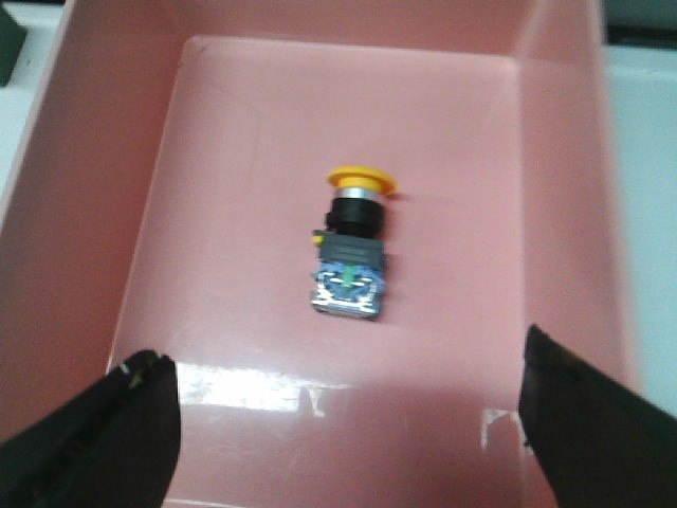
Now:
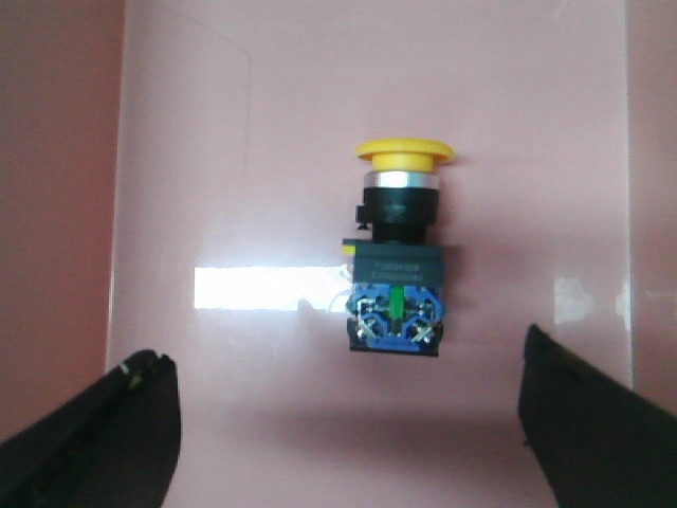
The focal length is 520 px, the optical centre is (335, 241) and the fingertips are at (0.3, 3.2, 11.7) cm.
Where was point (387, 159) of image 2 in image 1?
[350, 179]
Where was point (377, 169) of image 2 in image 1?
[342, 187]
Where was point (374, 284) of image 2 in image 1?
[333, 261]
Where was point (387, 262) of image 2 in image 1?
[344, 247]
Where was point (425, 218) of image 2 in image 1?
[374, 222]
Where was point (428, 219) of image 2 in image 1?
[376, 224]
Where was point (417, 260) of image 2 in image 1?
[365, 248]
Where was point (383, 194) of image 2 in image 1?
[345, 202]
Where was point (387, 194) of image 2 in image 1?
[348, 202]
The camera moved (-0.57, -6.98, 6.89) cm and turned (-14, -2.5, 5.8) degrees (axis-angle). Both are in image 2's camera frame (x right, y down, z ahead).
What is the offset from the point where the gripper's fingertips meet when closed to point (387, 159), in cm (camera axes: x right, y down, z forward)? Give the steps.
In image 1: (350, 179)
Lens distortion: small
Corrected for the turn = (350, 179) rotated by (14, 2.5, -5.8) degrees = (361, 41)
Shift in y = 41 - 159 = -118 px
Pixels from centre = 41 - 241 = -200 px
Depth = (focal length * move down - pixels from centre * move ahead) / shift = (520 * (-6.98) - (-200) * 6.89) / (-118) = (-3629.6 - (-1378)) / (-118) = -2251.6 / (-118) = 19.1 cm
Right of the camera = (x - centre x) * depth / focal length = (387 - 335) * 19.1 / 520 = 1.9 cm
Down from the camera = (y - centre y) * depth / focal length = (159 - 241) * 19.1 / 520 = -3.0 cm
Offset = (right, down, depth) - fingertips = (1.9, -3.0, 19.1) - (0.3, 3.2, 11.7) = (1.6, -6.2, 7.4) cm
Would closing now pinch that exact spot? no
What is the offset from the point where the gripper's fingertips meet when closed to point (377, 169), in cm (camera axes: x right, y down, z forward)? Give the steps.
In image 1: (342, 187)
Lens distortion: small
Corrected for the turn = (342, 187) rotated by (14, 2.5, -5.8) degrees = (353, 51)
Shift in y = 51 - 169 = -118 px
Pixels from centre = 51 - 241 = -190 px
Depth = (focal length * move down - pixels from centre * move ahead) / shift = (520 * (-6.98) - (-190) * 6.89) / (-118) = (-3629.6 - (-1309.1)) / (-118) = -2320.5 / (-118) = 19.7 cm
Right of the camera = (x - centre x) * depth / focal length = (377 - 335) * 19.7 / 520 = 1.6 cm
Down from the camera = (y - centre y) * depth / focal length = (169 - 241) * 19.7 / 520 = -2.7 cm
Offset = (right, down, depth) - fingertips = (1.6, -2.7, 19.7) - (0.3, 3.2, 11.7) = (1.3, -5.9, 8.0) cm
Would closing now pinch that exact spot? no
